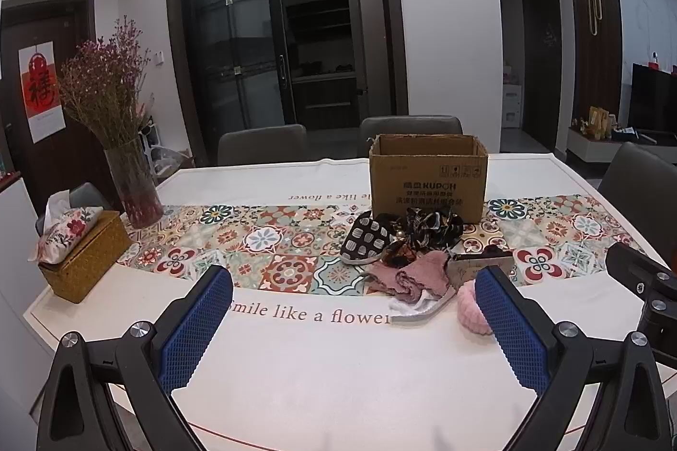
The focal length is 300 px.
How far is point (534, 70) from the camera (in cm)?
293.6
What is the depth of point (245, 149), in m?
1.057
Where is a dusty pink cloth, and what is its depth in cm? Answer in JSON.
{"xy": [416, 277], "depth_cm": 42.5}
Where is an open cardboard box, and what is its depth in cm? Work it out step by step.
Position in the image: (428, 176)
Edge pixels: (369, 169), (486, 179)
Apparent size = sqrt((486 - 369)^2 + (179 - 169)^2) = 117 px
Physical size ≈ 22.9 cm
Distance from the camera = focal length * physical size / apparent size = 300 * 22.9 / 117 = 58.7 cm
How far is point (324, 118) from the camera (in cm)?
375.2
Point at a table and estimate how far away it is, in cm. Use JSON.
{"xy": [308, 385], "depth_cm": 30.6}
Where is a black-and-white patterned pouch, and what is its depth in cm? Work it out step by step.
Position in the image: (363, 238)
Edge pixels: (351, 264), (378, 222)
Apparent size = sqrt((378 - 351)^2 + (264 - 222)^2) = 50 px
Physical size ≈ 8.8 cm
Distance from the camera = focal length * physical size / apparent size = 300 * 8.8 / 50 = 52.8 cm
